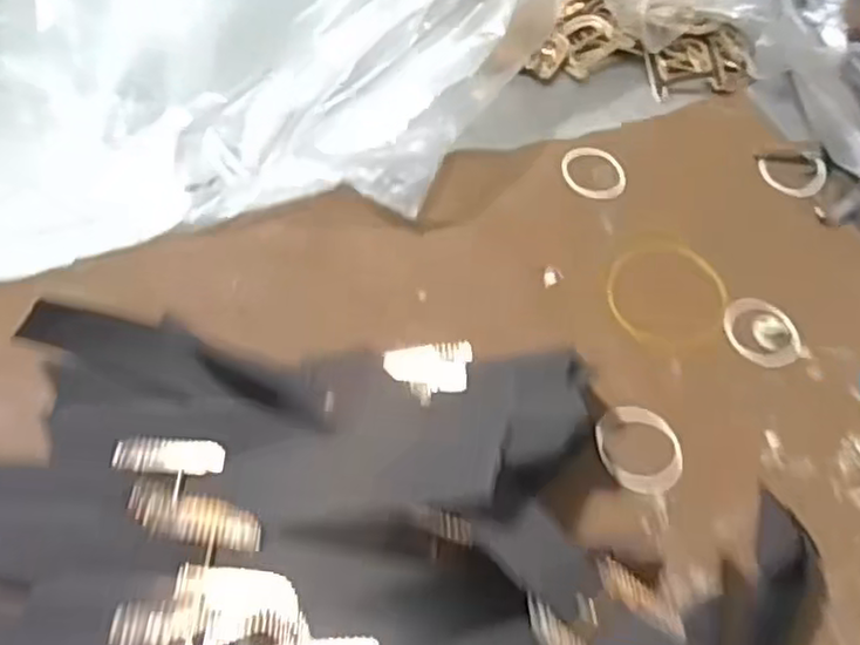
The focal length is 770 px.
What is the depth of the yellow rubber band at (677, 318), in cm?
42.8
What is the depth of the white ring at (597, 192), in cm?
47.9
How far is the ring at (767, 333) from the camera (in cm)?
41.6
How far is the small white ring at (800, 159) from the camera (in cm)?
48.4
